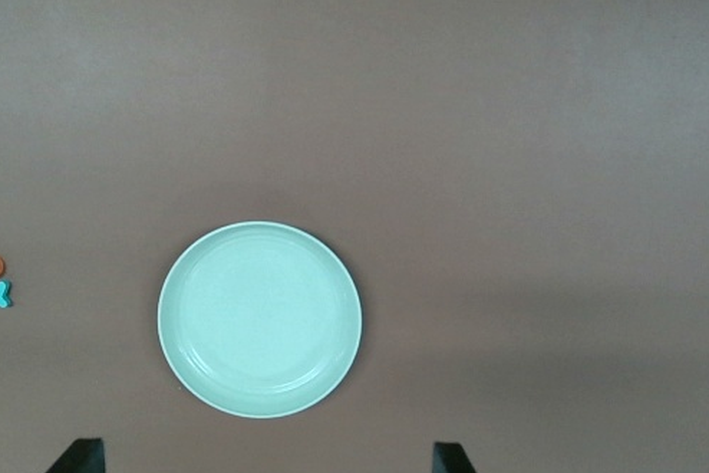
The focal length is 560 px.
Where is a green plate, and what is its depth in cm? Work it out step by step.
Location: (260, 308)
Endpoints: (158, 319), (360, 319)
Apparent size = 360 - 158 = 202 px
True size ~ 19.8 cm
Depth = focal length * true size / apparent size = 560 * 19.8 / 202 = 54.9 cm
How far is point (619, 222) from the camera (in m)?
0.540
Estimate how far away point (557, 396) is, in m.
0.572
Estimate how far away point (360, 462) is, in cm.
59.0
